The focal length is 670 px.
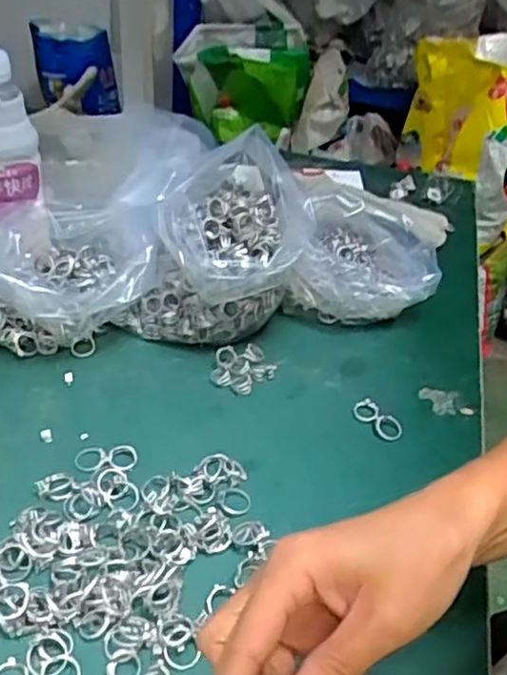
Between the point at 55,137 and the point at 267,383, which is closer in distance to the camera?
the point at 267,383

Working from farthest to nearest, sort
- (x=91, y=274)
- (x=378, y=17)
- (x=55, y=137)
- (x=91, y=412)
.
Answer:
1. (x=378, y=17)
2. (x=55, y=137)
3. (x=91, y=274)
4. (x=91, y=412)

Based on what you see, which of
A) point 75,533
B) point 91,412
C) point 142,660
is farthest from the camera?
point 91,412

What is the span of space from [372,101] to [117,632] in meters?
1.729

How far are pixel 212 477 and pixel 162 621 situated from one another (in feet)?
0.369

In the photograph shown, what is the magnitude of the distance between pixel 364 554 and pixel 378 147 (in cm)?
178.5

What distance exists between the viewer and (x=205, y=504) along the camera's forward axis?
17.66 inches

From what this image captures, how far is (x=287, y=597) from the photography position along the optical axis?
0.788 ft

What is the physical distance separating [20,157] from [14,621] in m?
0.397

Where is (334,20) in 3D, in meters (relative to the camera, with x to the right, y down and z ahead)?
(0.217, -0.838, 1.843)

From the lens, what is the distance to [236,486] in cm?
46.4

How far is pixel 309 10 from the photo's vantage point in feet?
6.081

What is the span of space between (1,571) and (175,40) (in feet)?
5.400

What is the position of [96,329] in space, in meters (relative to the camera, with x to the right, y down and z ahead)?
(-0.137, -0.006, 0.588)

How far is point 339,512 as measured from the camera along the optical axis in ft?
1.521

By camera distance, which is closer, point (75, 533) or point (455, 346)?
point (75, 533)

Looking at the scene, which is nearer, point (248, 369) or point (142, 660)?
point (142, 660)

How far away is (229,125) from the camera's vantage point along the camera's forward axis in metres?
1.840

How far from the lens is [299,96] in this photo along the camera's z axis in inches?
69.47

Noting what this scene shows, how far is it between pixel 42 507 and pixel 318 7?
5.701 ft

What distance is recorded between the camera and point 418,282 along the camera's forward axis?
623mm

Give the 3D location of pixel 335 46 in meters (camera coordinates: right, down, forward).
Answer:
(0.224, -0.784, 1.871)

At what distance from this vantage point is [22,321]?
1.910 ft
